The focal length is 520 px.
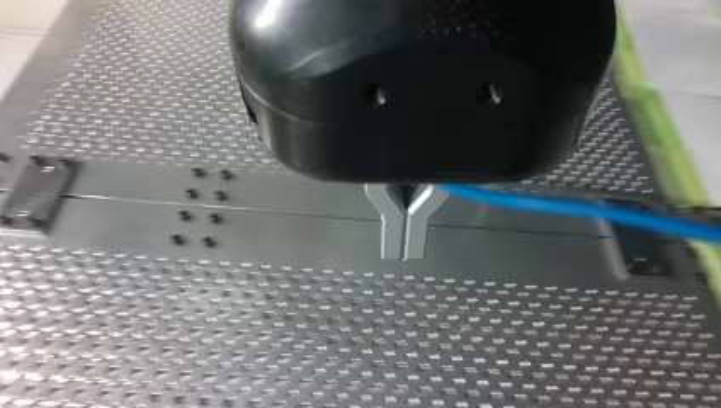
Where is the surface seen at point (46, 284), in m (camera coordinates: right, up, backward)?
(-0.294, -0.059, -0.476)

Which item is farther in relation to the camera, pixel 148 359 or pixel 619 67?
pixel 619 67

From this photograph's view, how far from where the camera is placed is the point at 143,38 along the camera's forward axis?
709 mm

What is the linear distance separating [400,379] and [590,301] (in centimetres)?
20.6

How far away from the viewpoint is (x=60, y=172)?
21.74 inches

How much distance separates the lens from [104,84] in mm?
647

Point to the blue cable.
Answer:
(577, 208)

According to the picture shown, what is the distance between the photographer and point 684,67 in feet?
2.515

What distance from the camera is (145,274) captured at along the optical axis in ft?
1.605

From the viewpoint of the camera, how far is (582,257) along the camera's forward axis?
0.535 meters

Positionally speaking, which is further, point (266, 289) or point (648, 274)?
point (648, 274)

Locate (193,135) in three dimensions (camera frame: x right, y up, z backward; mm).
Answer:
(-203, 99, -606)

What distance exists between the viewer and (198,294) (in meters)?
0.480

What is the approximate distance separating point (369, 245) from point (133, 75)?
0.391 meters

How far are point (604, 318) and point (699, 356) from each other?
0.087 m

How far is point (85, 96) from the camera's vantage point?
2.071ft

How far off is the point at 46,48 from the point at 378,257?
1.749ft

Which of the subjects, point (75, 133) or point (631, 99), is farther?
point (631, 99)
